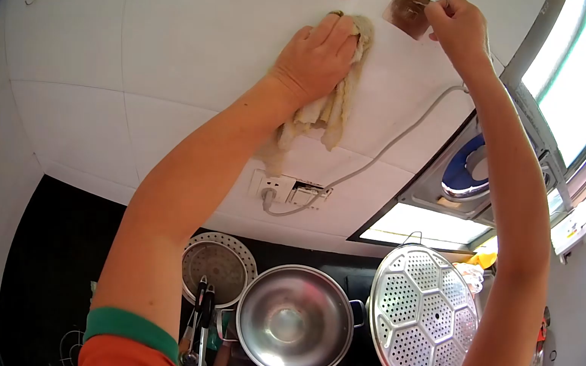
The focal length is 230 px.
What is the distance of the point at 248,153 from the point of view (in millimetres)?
243

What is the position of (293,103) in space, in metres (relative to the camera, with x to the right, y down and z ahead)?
(0.001, -0.092, 0.259)

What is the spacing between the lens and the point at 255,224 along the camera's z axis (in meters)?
0.649

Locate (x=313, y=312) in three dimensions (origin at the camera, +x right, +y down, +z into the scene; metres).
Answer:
(0.054, 0.358, 0.572)

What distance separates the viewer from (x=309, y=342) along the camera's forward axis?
51.5 cm

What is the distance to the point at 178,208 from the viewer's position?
0.581ft

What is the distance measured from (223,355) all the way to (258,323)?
0.423 ft

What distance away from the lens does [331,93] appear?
304mm

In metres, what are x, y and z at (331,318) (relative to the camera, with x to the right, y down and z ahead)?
(0.103, 0.371, 0.554)

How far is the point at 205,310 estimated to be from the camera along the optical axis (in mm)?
481

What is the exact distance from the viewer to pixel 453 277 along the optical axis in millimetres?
603

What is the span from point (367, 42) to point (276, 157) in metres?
0.233

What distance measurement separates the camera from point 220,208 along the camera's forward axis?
634mm

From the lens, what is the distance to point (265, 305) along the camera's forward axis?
0.553m

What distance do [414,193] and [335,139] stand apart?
27.9 cm

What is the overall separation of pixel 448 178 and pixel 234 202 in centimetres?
57.2
